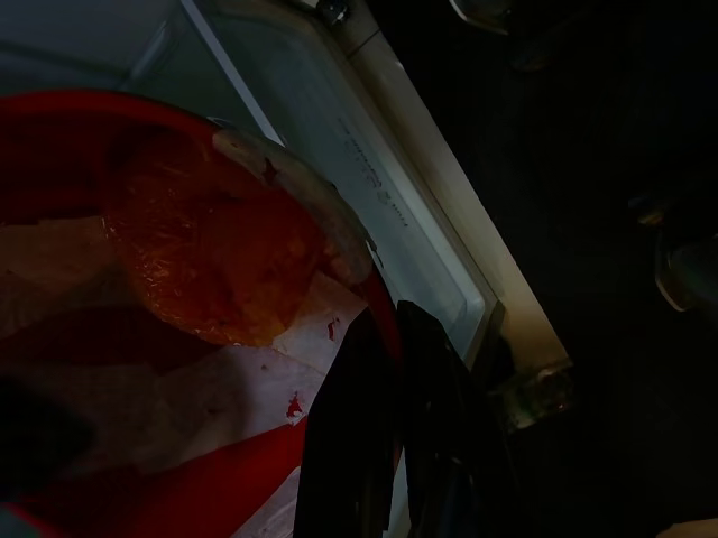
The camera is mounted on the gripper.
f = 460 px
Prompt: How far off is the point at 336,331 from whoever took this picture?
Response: Depth: 12.6 cm.

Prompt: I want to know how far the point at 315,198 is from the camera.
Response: Estimated at 7.9 cm.

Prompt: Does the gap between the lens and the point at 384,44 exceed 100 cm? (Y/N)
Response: N

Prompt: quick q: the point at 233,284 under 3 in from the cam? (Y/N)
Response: N

